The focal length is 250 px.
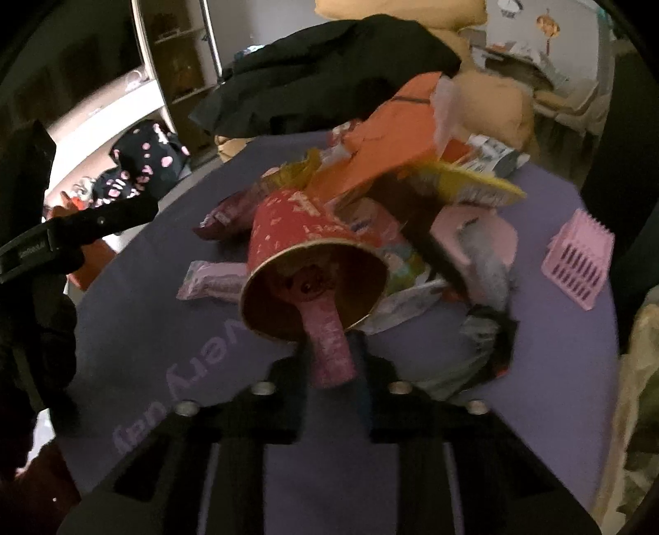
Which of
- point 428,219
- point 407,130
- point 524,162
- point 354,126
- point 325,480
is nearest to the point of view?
point 325,480

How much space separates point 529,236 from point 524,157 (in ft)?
0.492

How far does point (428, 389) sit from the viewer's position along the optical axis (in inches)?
4.33

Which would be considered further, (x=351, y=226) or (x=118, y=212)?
(x=351, y=226)

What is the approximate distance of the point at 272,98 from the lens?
1.220 ft

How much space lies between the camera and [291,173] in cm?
20.7

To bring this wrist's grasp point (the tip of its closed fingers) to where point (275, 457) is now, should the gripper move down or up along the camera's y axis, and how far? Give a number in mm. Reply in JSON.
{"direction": "down", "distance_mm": 57}

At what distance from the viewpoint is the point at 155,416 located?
122 mm

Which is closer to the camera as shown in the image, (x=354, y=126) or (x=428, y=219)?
(x=428, y=219)

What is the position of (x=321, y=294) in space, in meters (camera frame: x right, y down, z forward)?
(-0.005, 0.009, 0.140)

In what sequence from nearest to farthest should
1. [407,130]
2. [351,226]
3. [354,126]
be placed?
[407,130], [351,226], [354,126]

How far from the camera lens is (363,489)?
9.0 centimetres

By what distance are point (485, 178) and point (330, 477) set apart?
0.172 m

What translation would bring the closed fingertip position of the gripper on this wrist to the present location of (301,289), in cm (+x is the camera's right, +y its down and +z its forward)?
(-1.7, -3.0, 1.4)

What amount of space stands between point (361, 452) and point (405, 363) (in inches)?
2.14

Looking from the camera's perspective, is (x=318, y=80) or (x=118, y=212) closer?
(x=118, y=212)

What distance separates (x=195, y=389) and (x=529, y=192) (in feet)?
1.203

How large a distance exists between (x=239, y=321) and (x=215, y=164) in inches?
68.46

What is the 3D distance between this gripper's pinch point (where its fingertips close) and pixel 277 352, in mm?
38

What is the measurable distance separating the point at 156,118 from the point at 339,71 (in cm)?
150.3

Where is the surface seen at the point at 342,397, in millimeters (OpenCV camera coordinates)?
(6, 63, 124)

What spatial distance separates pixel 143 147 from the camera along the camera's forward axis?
1140 mm

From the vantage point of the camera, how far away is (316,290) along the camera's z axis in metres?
0.141

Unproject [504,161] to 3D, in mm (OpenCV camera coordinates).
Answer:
(194, -129, 213)

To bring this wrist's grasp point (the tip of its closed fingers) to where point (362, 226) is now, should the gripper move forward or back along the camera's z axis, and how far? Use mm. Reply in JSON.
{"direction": "forward", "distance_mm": 64}

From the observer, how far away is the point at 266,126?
38.7cm

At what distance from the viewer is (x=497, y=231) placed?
13.9 centimetres
